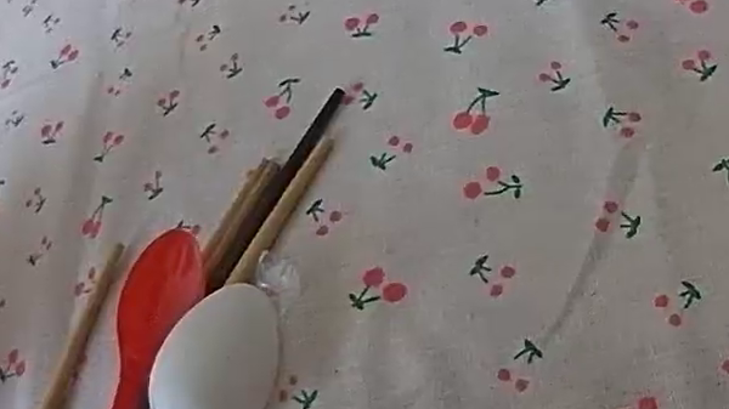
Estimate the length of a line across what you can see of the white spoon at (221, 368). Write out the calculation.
Real size ≈ 3.6 cm
Opposite edges: (172, 329), (268, 406)
Apparent size = √((268 - 172)² + (406 - 329)²) = 123 px
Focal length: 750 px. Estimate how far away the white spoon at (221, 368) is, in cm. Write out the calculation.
Depth = focal length · real size / apparent size = 750 · 3.6 / 123 = 22.0 cm
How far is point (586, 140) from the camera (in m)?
0.223
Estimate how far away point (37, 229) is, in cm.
27.0
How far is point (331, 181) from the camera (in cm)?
24.2
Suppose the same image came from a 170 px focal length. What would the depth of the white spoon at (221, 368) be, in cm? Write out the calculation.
Depth = focal length · real size / apparent size = 170 · 3.6 / 123 = 5.0 cm
